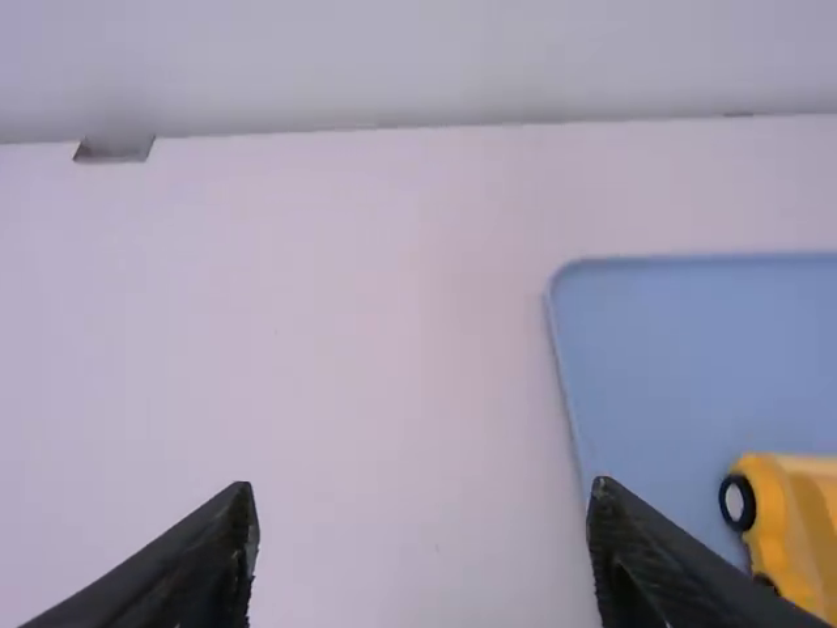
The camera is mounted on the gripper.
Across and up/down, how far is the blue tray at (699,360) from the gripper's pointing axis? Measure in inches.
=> right: 6.9, down: 3.6
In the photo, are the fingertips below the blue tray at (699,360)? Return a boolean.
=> True
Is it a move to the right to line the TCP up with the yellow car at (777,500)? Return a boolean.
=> True
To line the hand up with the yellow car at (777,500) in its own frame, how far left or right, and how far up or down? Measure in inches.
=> right: 6.6, down: 4.3
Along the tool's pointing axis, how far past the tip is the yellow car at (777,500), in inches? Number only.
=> 4.3
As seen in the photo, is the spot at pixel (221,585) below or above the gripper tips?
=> Below
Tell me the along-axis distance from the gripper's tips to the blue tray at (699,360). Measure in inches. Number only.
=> 8.2
